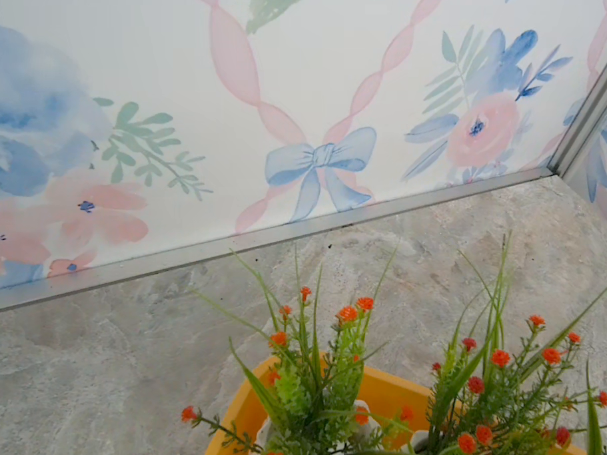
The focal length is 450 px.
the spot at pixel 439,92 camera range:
53.0 cm
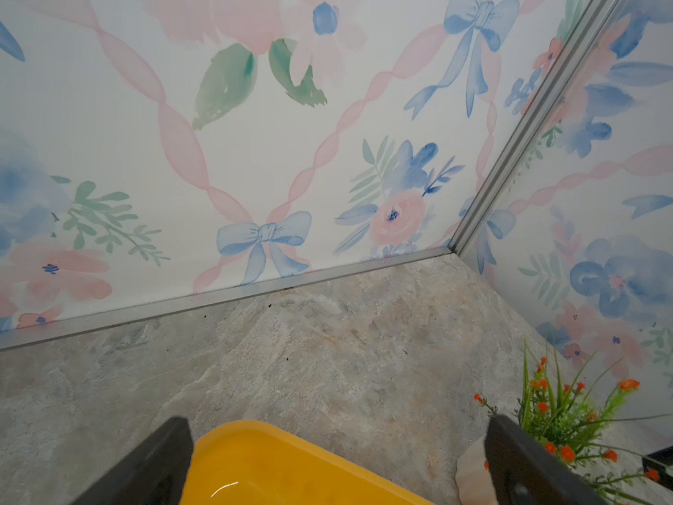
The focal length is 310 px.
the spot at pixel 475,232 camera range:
72.3 cm
